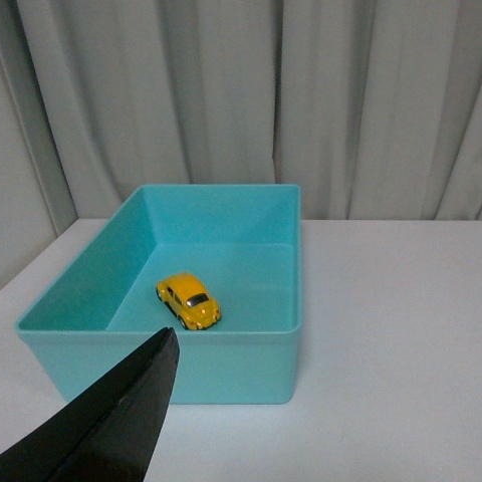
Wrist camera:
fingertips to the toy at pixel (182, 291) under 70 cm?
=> Yes.
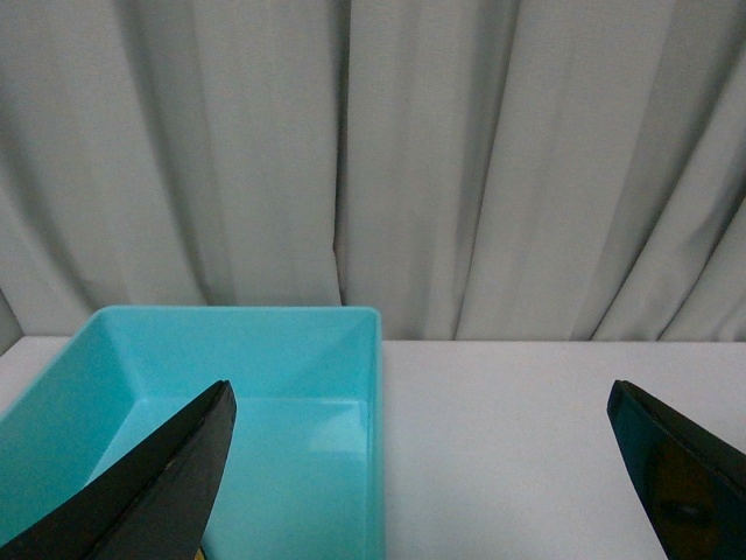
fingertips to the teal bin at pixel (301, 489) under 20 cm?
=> No.
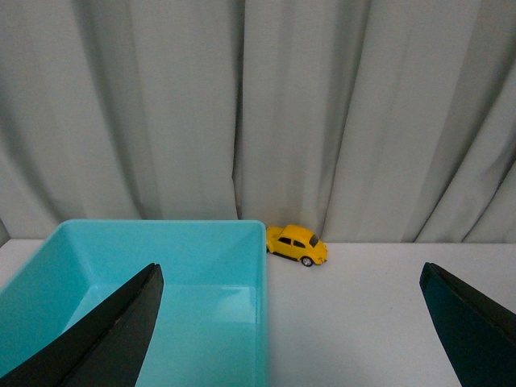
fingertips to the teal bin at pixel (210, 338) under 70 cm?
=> Yes.
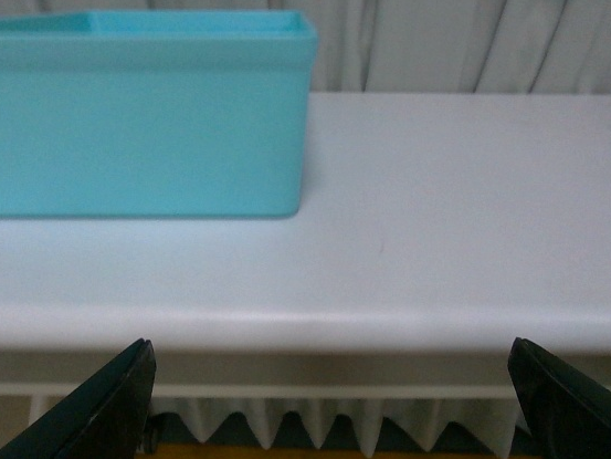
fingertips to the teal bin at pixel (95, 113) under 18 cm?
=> No.
